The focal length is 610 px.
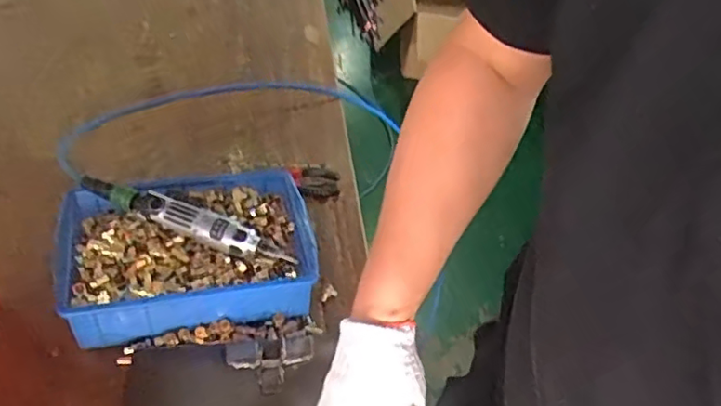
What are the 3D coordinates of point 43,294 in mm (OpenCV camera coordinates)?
(-398, 116, 757)

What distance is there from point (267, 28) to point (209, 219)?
682 millimetres

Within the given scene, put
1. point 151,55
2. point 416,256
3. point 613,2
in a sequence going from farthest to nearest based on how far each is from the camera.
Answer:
point 151,55 → point 416,256 → point 613,2

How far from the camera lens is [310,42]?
51.00 inches

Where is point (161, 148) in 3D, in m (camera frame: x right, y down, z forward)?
(-0.322, -0.087, 0.991)

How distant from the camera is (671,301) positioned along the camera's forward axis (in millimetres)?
261

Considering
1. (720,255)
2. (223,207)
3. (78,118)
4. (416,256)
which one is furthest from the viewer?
(78,118)

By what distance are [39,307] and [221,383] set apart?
25.7cm

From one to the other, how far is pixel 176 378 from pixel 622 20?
1.914 ft

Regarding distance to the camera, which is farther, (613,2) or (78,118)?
(78,118)

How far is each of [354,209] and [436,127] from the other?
468 millimetres

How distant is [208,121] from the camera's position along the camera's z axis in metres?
1.052

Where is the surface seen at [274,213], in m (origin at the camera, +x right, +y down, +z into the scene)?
(-0.114, 0.014, 0.807)

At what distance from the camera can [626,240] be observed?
27.7cm

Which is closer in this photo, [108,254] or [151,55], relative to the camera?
[108,254]

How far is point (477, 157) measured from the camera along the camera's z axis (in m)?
0.490

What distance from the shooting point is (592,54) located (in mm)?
291

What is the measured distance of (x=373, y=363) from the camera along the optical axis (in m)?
0.436

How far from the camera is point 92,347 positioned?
71.3 cm

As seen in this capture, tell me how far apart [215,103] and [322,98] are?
0.640 ft

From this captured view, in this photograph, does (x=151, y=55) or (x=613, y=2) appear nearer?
(x=613, y=2)

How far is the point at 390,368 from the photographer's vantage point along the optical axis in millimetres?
432

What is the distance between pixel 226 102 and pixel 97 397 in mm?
562
